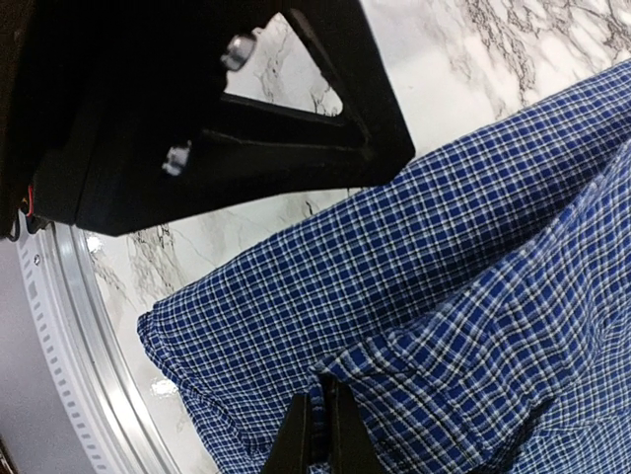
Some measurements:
Compare the spot at (243, 264) with the spot at (531, 229): which one is closer to the camera?
the spot at (531, 229)
Distance of the spot at (159, 135) from the lens (inches)?
1.8 inches
how far away is the spot at (531, 229) from the spot at (243, 264)
In inches, please.
5.2 inches
What's the range from the camera to the spot at (526, 230) (inches)?
4.8 inches
At what distance from the camera does the spot at (136, 345) appear (inches)?
8.1 inches
What's the as-the-crow-flies distance from the spot at (188, 334) to the spot at (12, 283) (inches)?
11.2 inches
